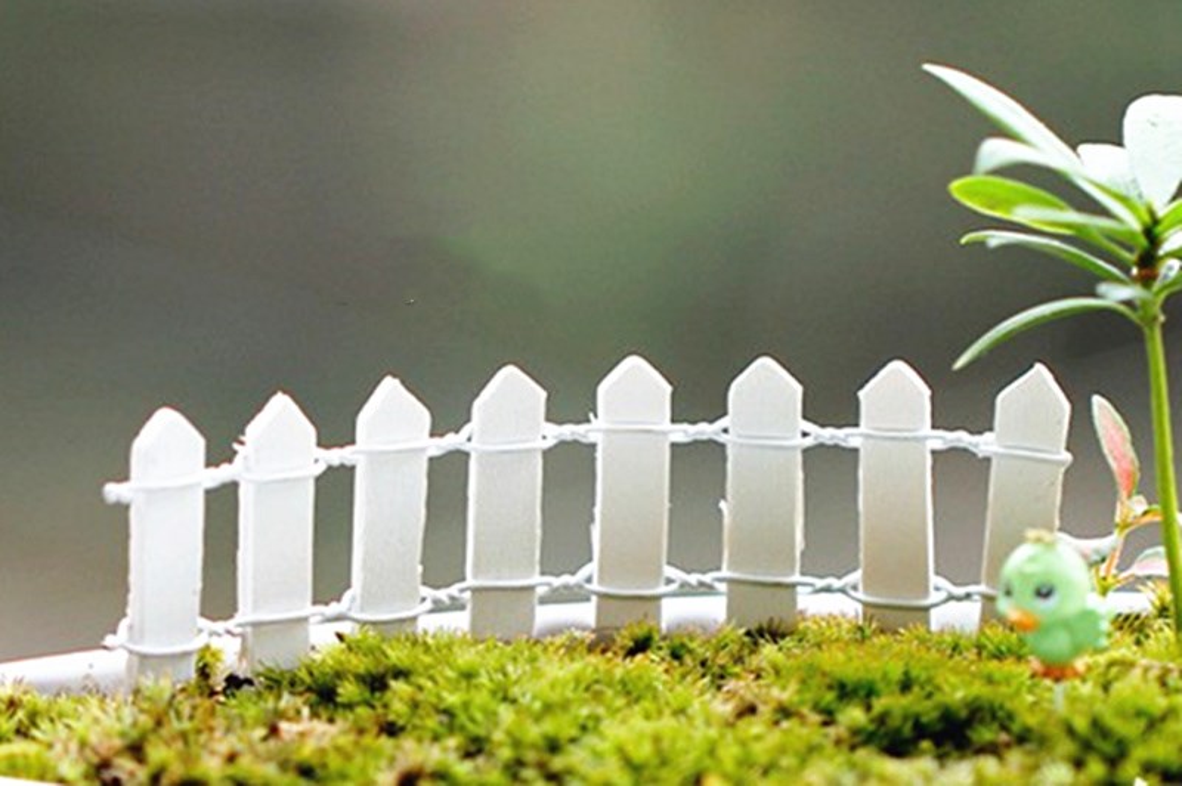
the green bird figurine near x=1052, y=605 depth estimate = 218 millimetres
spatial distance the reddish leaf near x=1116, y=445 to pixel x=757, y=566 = 51 millimetres
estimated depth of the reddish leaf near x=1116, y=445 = 264 millimetres
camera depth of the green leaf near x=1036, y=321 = 246 millimetres
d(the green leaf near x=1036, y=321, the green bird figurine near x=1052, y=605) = 43 millimetres
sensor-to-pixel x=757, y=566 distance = 273 millimetres
